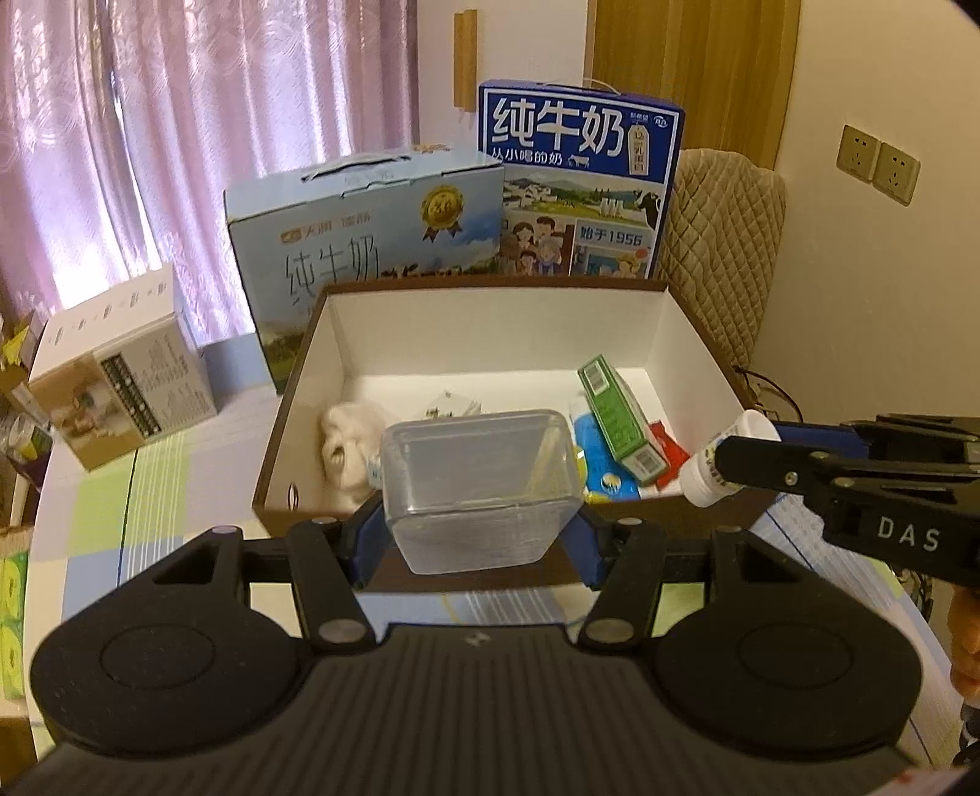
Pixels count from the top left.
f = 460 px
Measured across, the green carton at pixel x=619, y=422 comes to four centimetres.
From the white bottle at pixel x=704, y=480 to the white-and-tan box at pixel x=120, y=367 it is forty-seven centimetres.
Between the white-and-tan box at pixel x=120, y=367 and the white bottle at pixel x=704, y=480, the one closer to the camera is the white bottle.
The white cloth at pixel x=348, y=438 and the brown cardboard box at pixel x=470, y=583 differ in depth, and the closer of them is the brown cardboard box.
